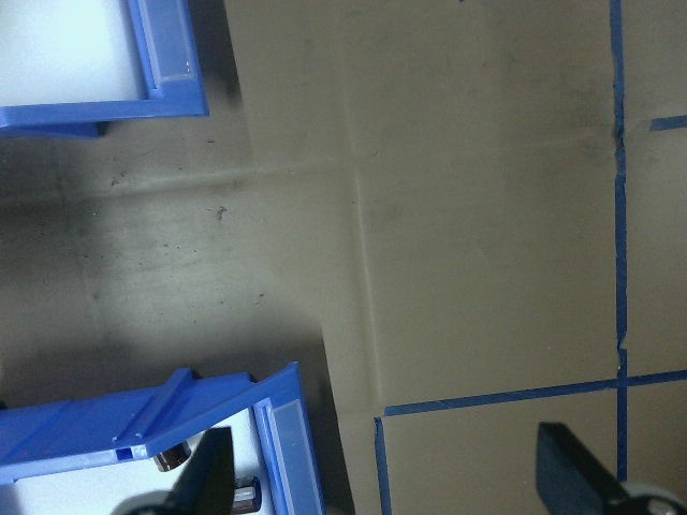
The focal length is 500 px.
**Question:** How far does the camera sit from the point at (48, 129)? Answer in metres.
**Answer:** That's 0.344 m.

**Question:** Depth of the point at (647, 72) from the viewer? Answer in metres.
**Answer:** I'd say 0.423 m.

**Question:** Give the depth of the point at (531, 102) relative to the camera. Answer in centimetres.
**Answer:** About 42.6 cm.

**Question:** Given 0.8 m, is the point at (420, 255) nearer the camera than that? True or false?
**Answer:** True.

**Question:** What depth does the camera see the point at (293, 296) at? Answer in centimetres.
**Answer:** About 45.4 cm.

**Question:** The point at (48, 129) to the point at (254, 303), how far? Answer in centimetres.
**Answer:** Straight line: 21.1 cm.

